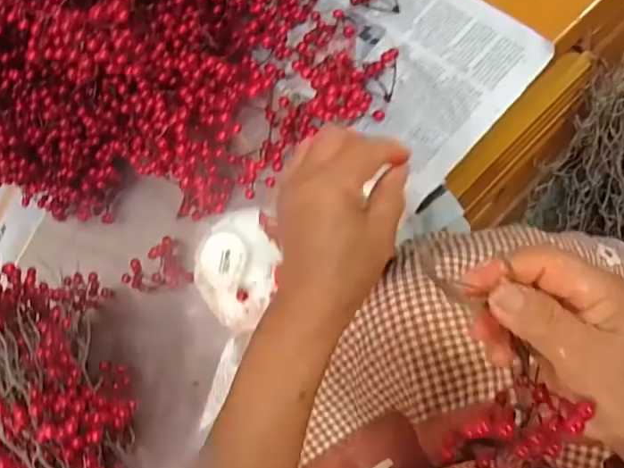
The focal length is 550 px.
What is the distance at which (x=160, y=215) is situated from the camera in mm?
594

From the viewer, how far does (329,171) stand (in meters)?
0.320

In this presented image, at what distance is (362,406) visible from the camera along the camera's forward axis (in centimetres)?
50.1

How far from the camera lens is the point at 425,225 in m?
0.642

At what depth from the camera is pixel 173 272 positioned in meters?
0.549

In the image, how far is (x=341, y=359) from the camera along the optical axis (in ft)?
1.671

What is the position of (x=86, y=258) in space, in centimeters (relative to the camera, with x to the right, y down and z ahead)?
(-27.5, 2.0, 63.1)

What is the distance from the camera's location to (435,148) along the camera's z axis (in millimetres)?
470

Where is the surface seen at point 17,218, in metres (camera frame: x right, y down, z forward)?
(-0.433, -0.040, 0.727)

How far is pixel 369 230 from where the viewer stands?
324 mm

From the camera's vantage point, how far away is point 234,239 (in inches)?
18.58

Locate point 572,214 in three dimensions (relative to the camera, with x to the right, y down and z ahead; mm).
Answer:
(381, -39, 751)
